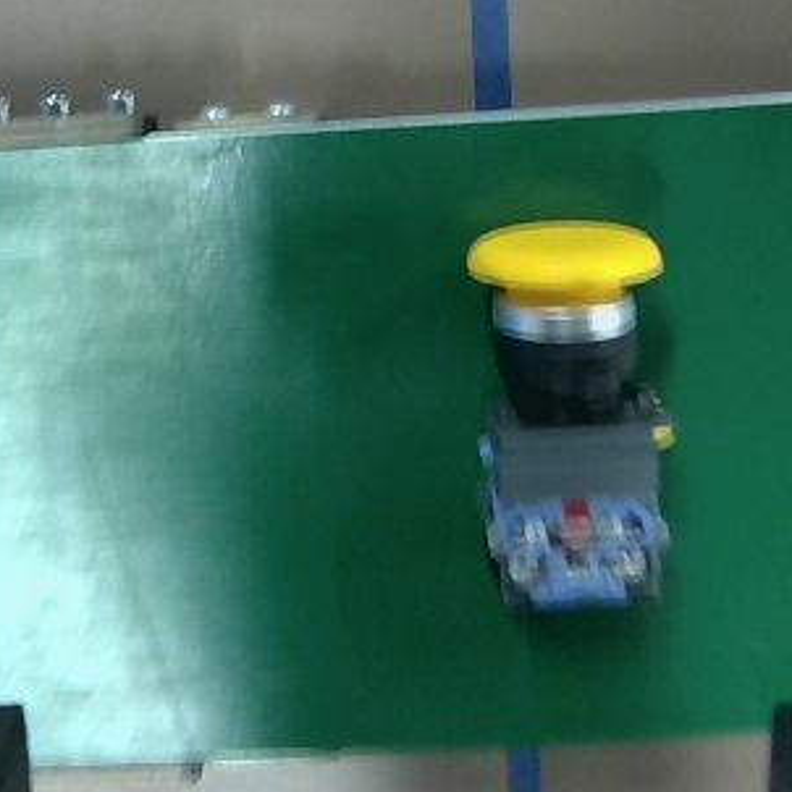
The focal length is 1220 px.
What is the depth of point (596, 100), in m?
0.33
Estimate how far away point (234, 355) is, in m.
0.28
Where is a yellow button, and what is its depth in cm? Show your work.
Pixel: (575, 260)
Endpoints: (468, 262), (662, 262)
Span in the image = 662 - 468 = 194 px
Physical span ≈ 4.2 cm
Distance from the camera = focal length · physical span / span in the image = 1220 · 4.2 / 194 = 26.4 cm
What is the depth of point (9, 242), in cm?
27.3
